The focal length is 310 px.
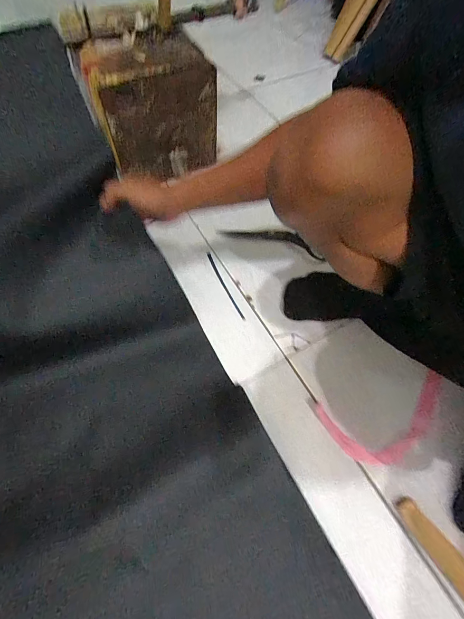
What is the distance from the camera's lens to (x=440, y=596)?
427 mm

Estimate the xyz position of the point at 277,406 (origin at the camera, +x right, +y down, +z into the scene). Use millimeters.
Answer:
(72, 152, 518)

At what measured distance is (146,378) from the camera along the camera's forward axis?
0.529 meters

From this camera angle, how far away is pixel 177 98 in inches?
23.39

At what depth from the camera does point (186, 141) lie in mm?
693

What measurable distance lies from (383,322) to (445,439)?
0.641ft

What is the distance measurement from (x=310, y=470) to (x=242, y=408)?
129 mm

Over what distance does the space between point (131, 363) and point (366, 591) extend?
1.433ft

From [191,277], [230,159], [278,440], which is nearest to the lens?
[230,159]

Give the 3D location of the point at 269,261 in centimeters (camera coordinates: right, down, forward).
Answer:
(7.5, -10.3, 63.9)

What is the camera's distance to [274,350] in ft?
1.817

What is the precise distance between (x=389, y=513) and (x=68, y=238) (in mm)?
602

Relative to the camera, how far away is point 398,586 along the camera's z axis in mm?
426

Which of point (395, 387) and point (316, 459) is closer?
point (316, 459)

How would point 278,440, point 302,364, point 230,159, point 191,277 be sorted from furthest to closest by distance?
1. point 191,277
2. point 302,364
3. point 278,440
4. point 230,159

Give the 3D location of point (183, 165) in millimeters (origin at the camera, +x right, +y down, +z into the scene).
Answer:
(-123, -361, 746)

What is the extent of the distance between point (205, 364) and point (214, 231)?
28.7 centimetres

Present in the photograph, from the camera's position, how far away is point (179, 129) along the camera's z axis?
25.91 inches

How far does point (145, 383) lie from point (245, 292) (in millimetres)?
245

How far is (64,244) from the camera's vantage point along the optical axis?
1.506 feet

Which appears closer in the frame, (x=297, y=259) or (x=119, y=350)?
(x=119, y=350)

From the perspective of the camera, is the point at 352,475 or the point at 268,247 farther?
the point at 268,247

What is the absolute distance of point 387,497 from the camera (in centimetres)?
46.2
